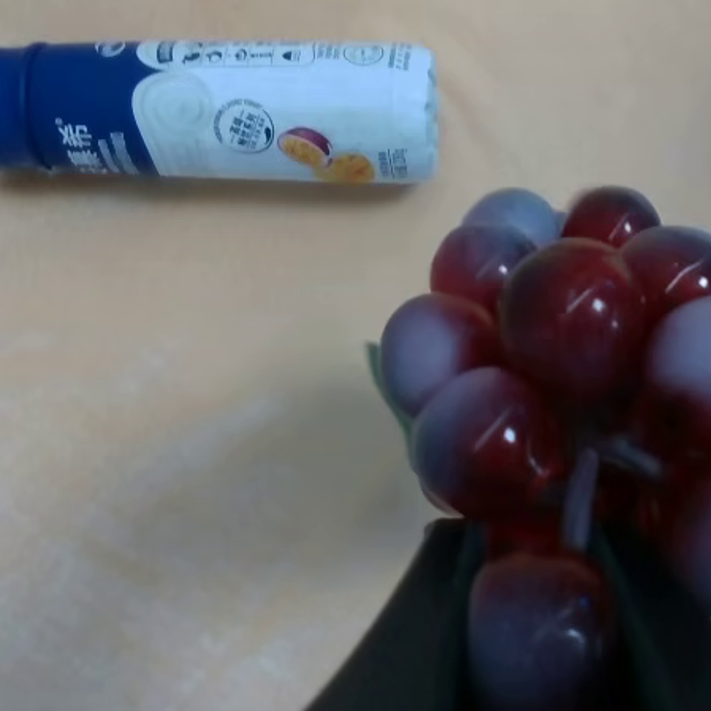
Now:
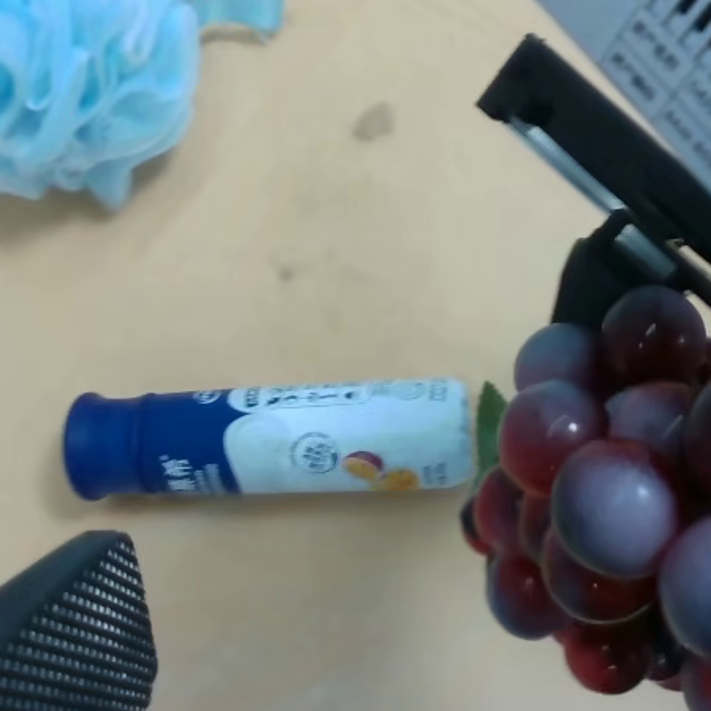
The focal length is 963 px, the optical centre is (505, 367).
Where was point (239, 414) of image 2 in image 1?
[150, 71]
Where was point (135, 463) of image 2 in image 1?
[25, 127]
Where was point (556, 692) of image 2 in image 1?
hidden
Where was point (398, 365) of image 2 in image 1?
[351, 30]
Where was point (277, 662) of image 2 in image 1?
[209, 373]
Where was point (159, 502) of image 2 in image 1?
[60, 181]
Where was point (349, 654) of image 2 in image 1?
[291, 368]
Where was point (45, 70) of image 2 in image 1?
out of view
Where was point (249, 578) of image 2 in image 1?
[174, 278]
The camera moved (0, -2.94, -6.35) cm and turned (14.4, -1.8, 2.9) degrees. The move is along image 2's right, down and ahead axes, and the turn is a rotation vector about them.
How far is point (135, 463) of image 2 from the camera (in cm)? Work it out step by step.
In image 1: (25, 127)
Lens distortion: small
Without the rotation = (25, 127) rotated by (-14.4, 1.8, -2.9) degrees = (69, 398)
Shift in x = 69 - 135 = -66 px
Pixels from centre = 69 - 505 = -436 px
Depth = (focal length * move right - pixels from centre * move ahead) / shift = (963 * 0 - (-436) * (-6.35)) / (-66) = (0 - 2768.6) / (-66) = -2768.6 / (-66) = 41.9 cm
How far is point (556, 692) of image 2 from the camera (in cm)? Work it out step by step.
In image 1: hidden, so can't triangulate
Depth by eye ≈ 43.7 cm
